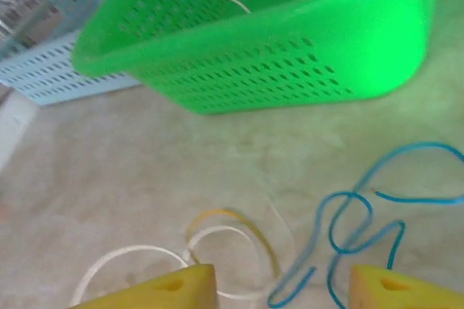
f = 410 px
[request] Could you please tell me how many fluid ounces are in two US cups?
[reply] There are 16 US fluid ounces in two US cups.
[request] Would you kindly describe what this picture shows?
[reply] Two yellow gripper fingers are seen above a pale surface with blue, white and yellowish cords lying on it, near a bright green basket and a pale blue one.
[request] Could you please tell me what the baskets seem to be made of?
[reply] Molded plastic
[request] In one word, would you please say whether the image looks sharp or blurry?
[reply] Blurry
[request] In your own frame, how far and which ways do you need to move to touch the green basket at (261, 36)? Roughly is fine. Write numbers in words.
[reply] left by one centimetre; up by three centimetres; forward by eleven centimetres
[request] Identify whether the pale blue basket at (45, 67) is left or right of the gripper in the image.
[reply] left
